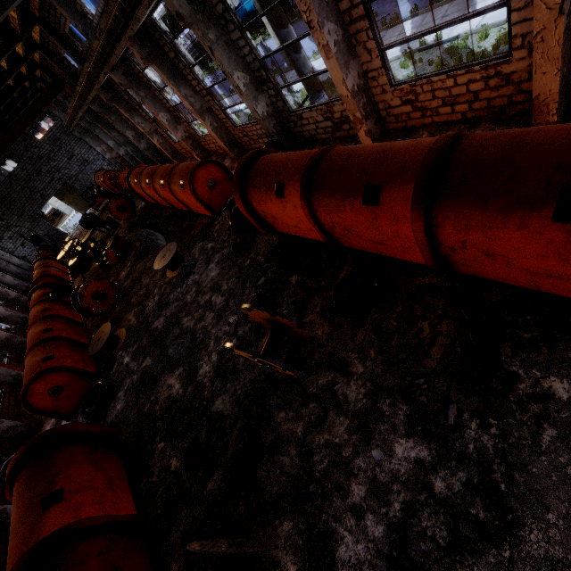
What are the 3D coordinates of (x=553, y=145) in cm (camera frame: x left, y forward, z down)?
(-351, 374, -183)

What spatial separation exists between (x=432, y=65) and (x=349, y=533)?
14.4 meters

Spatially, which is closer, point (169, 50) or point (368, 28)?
point (368, 28)

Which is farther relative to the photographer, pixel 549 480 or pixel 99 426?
pixel 99 426

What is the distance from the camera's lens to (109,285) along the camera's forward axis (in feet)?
50.8

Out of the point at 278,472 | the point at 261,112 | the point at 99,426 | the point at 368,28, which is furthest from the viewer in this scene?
the point at 261,112

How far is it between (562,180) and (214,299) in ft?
30.6

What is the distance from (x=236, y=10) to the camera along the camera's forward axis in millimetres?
32906

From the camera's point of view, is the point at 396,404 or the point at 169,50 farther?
the point at 169,50

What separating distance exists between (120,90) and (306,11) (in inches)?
690

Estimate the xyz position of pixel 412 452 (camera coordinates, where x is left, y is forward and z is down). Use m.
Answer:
(-2.13, 4.79, 2.81)

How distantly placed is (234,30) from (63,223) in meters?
55.7

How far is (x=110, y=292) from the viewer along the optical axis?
50.7 ft

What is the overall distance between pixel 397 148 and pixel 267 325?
15.6ft

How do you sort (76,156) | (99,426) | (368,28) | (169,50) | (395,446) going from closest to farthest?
1. (395,446)
2. (368,28)
3. (99,426)
4. (169,50)
5. (76,156)

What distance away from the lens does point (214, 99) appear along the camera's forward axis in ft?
44.8

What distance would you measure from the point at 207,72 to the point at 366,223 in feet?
158

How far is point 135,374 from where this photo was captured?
11055mm

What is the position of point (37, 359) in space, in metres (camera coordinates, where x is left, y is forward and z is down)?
(10.51, 12.08, 3.15)

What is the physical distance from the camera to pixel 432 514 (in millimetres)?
4258

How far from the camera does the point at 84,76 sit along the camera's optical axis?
17.5 metres

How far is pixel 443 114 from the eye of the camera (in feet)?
26.1

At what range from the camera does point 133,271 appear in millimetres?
16938
